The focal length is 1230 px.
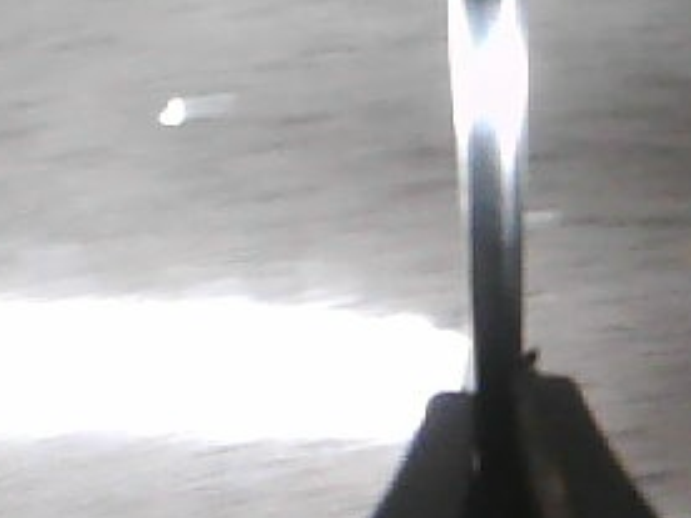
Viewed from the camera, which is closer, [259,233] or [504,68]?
[504,68]

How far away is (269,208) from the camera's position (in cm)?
21.2

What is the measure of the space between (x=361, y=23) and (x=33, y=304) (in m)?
0.074

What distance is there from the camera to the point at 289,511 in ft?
0.724

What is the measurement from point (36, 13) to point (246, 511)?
9.2 cm

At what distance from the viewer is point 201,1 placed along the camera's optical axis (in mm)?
207

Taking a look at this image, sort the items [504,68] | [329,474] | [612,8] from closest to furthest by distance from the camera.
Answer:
[504,68] < [612,8] < [329,474]

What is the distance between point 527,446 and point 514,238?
1.8 cm

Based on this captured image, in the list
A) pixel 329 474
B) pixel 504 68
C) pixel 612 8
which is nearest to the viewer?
pixel 504 68

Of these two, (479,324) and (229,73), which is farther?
(229,73)

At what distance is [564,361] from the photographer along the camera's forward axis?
0.684 ft

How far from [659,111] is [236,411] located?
0.291 feet

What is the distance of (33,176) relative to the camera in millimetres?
217

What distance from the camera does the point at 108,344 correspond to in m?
0.220

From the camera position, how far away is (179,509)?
22.4 centimetres

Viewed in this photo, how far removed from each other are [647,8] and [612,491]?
4.84 inches

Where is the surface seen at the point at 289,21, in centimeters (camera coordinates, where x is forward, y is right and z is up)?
(20.6, -1.0, 4.0)

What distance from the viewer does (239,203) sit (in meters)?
0.213

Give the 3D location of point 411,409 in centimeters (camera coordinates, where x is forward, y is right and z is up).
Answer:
(21.5, 1.2, -2.6)

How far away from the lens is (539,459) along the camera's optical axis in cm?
9.7

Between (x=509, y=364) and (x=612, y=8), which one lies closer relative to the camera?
(x=509, y=364)

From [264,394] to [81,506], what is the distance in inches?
1.49

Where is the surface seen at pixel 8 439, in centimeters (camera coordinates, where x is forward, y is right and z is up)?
(22.6, -5.7, -3.1)
